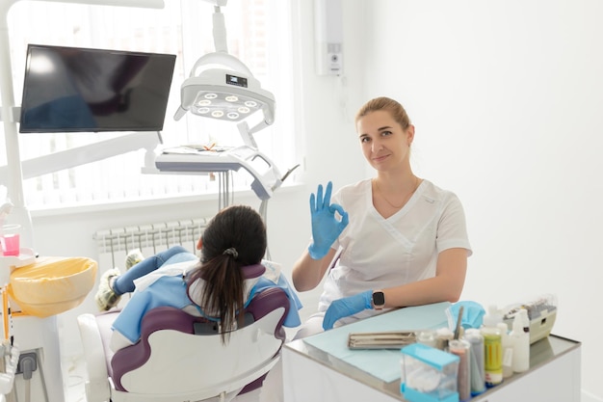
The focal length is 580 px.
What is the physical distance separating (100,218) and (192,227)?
504 mm

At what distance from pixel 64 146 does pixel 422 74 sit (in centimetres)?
200

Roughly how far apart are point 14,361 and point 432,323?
43.2 inches

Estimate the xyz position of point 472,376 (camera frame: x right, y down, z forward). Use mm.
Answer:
(297, 305, 1006)

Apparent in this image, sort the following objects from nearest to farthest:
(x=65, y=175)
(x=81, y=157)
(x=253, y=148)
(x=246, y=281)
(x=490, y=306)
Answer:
(x=490, y=306), (x=246, y=281), (x=81, y=157), (x=253, y=148), (x=65, y=175)

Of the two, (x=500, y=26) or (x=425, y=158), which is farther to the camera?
(x=425, y=158)

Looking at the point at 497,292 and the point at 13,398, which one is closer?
the point at 13,398

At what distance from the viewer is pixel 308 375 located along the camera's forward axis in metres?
1.20

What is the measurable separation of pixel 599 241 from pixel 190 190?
2216 mm

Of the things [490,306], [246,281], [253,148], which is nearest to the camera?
[490,306]

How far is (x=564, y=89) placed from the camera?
7.68ft

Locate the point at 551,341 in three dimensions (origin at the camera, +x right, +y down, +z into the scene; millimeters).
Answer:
(530, 298, 1227)

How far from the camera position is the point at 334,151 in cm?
378

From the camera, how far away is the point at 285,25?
359 cm

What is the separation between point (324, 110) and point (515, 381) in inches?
110

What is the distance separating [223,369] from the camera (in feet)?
5.32

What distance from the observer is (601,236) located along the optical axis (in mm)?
2238

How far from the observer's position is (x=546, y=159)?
96.5 inches

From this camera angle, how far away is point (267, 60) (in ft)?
12.0

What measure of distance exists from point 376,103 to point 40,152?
2.02m

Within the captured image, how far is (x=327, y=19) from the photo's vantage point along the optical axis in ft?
11.6

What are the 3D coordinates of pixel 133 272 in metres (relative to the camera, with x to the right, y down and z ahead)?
(-0.61, 0.26, 2.10)

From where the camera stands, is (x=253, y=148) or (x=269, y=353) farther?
(x=253, y=148)
